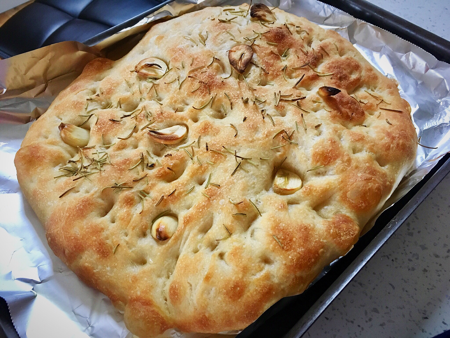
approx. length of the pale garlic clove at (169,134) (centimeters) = 2.7
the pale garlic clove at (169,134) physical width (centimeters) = 1.2
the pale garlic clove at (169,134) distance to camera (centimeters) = 39.0
